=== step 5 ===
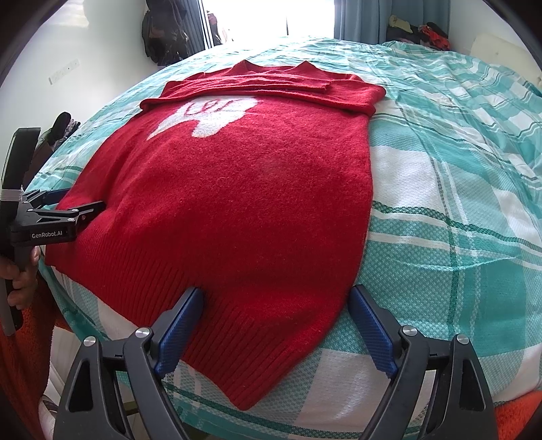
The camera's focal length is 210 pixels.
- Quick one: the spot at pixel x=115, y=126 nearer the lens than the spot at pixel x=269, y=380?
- No.
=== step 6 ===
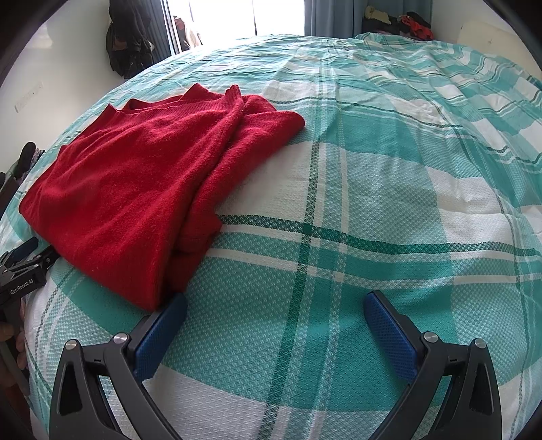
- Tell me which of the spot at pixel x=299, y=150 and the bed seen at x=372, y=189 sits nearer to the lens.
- The bed seen at x=372, y=189.
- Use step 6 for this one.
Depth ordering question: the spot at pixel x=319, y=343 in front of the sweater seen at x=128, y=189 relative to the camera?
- Yes.
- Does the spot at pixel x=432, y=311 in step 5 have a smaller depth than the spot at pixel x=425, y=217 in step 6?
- Yes.
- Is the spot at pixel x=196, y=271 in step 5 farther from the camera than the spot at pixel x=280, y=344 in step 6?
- Yes.
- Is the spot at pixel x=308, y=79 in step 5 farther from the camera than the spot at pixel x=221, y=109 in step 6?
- Yes.
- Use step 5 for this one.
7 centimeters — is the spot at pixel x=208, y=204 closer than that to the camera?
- No.
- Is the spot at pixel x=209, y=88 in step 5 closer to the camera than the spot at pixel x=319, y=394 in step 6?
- No.
